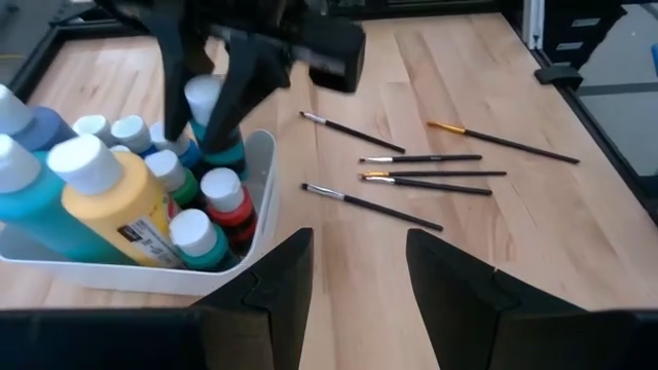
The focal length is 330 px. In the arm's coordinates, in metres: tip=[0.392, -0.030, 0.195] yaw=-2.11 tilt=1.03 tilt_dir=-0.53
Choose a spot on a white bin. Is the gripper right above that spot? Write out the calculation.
White bin: at (104, 276)
Going straight down, the gripper lands at: (352, 369)
Offset right in the image ≈ -0.193 m
Offset up in the image ≈ 0.055 m
Image right, in the arm's axes = (cos(yaw), sin(yaw)) = (cos(-2.11), sin(-2.11)) = (-0.513, -0.858)
Image up, in the arm's axes = (-sin(yaw), cos(yaw)) = (0.858, -0.513)
Move = offset right * image right + offset up * image up = -0.193 * (-0.513, -0.858) + 0.055 * (0.858, -0.513) = (0.146, 0.137) m
New position = tip + move = (0.392, -0.030) + (0.146, 0.137) = (0.538, 0.107) m
Distance to move = sqrt(0.146^2 + 0.137^2) = 0.200 m
Lined up (within 0.02 m)? 0.200 >= 0.02, so no
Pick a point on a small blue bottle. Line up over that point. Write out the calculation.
Small blue bottle: at (197, 235)
Going straight down, the gripper lands at: (352, 369)
Offset right in the image ≈ -0.102 m
Offset up in the image ≈ 0.060 m
Image right, in the arm's axes = (cos(yaw), sin(yaw)) = (cos(-2.11), sin(-2.11)) = (-0.513, -0.858)
Image up, in the arm's axes = (-sin(yaw), cos(yaw)) = (0.858, -0.513)
Move = offset right * image right + offset up * image up = -0.102 * (-0.513, -0.858) + 0.060 * (0.858, -0.513) = (0.104, 0.057) m
New position = tip + move = (0.392, -0.030) + (0.104, 0.057) = (0.496, 0.027) m
Distance to move = sqrt(0.104^2 + 0.057^2) = 0.119 m
Lined up already (within 0.02 m)? 0.119 >= 0.02, so no
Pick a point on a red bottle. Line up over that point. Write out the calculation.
Red bottle: at (229, 210)
Going straight down, the gripper lands at: (352, 369)
Offset right in the image ≈ -0.091 m
Offset up in the image ≈ 0.092 m
Image right, in the arm's axes = (cos(yaw), sin(yaw)) = (cos(-2.11), sin(-2.11)) = (-0.513, -0.858)
Image up, in the arm's axes = (-sin(yaw), cos(yaw)) = (0.858, -0.513)
Move = offset right * image right + offset up * image up = -0.091 * (-0.513, -0.858) + 0.092 * (0.858, -0.513) = (0.126, 0.031) m
New position = tip + move = (0.392, -0.030) + (0.126, 0.031) = (0.518, 0.001) m
Distance to move = sqrt(0.126^2 + 0.031^2) = 0.130 m
Lined up already (within 0.02 m)? 0.130 >= 0.02, so no
